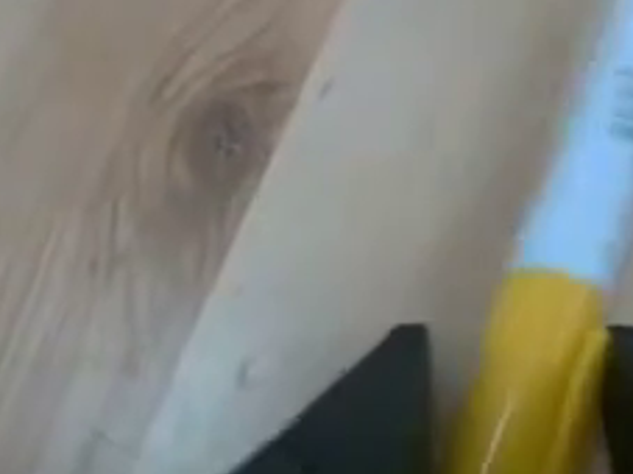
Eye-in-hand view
**The spot at (x=503, y=274) is how far from the yellow-capped marker at pixel (x=567, y=302) in inches? Digits only.**
0.5

**What's the z-distance of the yellow-capped marker at pixel (x=567, y=302) from the camera in inches? Digits only.**
4.0

**What is the distance between the camera and the spot at (x=280, y=235) in inches? Digits only.**
4.6

